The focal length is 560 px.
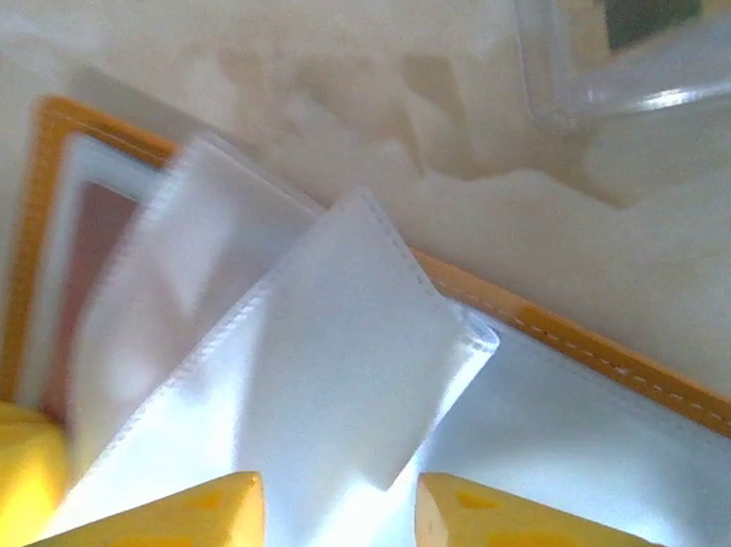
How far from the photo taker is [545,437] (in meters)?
0.100

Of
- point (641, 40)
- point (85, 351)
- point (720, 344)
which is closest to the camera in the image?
point (641, 40)

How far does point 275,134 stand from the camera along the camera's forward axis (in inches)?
4.29

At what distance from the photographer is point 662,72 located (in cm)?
9.1

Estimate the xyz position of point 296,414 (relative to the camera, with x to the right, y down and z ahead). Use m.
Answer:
(-0.013, 0.027, 0.105)

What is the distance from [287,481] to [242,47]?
0.085 meters

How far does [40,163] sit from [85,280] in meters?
0.029

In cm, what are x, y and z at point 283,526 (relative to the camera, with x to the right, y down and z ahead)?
(-1.7, 5.1, 11.0)

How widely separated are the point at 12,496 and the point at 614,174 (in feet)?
0.405

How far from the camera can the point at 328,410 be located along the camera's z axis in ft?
0.337

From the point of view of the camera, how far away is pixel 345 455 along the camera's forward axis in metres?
0.103

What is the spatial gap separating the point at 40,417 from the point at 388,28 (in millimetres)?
110

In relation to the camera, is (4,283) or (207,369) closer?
(207,369)

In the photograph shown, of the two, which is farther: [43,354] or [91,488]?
[43,354]

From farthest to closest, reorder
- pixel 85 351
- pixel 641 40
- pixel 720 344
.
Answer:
pixel 85 351 > pixel 720 344 > pixel 641 40

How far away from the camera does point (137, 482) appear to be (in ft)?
0.367

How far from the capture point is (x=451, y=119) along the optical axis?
0.330 ft

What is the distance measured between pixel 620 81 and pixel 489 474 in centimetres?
7.1

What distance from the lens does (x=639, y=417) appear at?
0.325ft

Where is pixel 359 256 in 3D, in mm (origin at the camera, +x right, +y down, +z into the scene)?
(-1, -3, 100)

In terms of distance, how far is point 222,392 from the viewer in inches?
4.26

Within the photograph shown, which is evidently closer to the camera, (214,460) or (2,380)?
(214,460)

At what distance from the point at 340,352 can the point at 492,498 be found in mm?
36
